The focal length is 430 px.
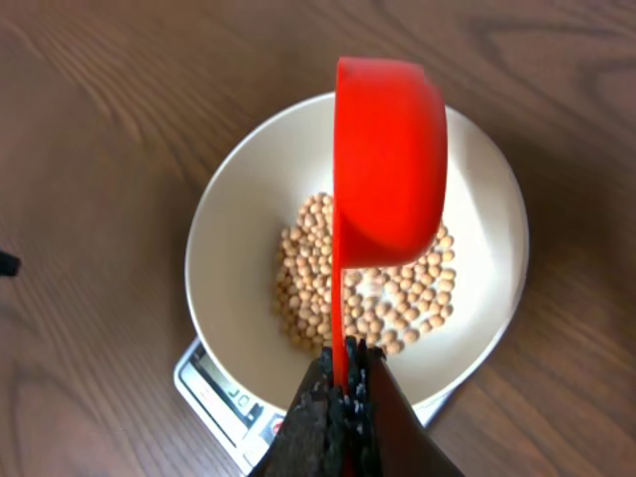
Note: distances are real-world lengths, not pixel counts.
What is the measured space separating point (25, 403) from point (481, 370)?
35.3cm

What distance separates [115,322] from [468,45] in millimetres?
359

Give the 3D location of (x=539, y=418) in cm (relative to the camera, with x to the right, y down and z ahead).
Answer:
(12.7, 10.3, 23.9)

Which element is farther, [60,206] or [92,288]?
[60,206]

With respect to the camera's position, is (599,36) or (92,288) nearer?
(599,36)

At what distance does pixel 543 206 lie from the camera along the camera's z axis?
276 mm

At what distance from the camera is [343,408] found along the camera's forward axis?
0.07m

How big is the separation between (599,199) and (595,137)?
4.6 cm

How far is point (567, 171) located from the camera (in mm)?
279

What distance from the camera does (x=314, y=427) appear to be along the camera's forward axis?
0.07 m

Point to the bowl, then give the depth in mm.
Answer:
(220, 245), 244 mm

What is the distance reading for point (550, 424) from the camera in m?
0.24

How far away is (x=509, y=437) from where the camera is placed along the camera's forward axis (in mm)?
241

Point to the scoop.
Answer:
(388, 157)

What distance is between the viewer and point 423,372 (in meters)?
0.21

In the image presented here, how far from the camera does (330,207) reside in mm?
275

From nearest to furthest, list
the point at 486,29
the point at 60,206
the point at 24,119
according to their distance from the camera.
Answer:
1. the point at 486,29
2. the point at 60,206
3. the point at 24,119

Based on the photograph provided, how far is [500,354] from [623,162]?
15.0cm

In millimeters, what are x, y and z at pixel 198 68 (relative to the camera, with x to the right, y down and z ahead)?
(-116, -166, 422)
